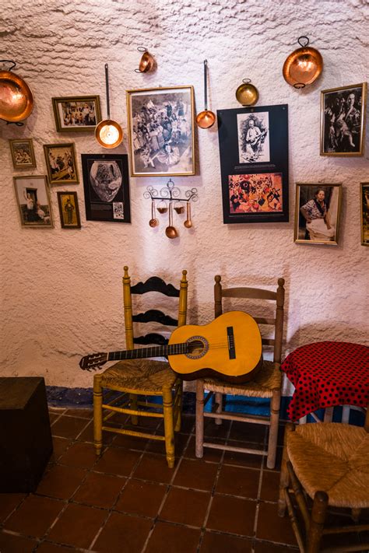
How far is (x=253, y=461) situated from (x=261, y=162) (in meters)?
1.88

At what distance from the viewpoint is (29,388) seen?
2404mm

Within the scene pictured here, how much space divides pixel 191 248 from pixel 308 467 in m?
1.58

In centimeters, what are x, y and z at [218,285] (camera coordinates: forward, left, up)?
(269, -22, -6)

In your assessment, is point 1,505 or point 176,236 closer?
point 1,505

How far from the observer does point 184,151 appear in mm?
2625

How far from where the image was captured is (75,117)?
2756 mm

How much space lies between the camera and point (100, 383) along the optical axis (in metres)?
2.51

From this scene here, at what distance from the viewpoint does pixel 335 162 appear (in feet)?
8.05

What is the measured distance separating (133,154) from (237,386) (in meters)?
1.63

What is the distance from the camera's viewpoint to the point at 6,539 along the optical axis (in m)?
2.03

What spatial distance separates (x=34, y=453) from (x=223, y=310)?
1497mm

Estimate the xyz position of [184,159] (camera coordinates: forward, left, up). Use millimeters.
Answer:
(2631, -3, 759)

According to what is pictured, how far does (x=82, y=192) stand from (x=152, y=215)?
546mm

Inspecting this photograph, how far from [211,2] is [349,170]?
129 cm

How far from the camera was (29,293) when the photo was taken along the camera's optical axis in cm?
318

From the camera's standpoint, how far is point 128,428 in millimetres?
2896

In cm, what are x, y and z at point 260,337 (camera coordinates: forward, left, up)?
(242, -45, -36)

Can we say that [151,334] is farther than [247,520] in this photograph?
Yes

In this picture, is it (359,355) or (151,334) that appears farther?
(151,334)

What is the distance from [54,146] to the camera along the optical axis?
9.32ft
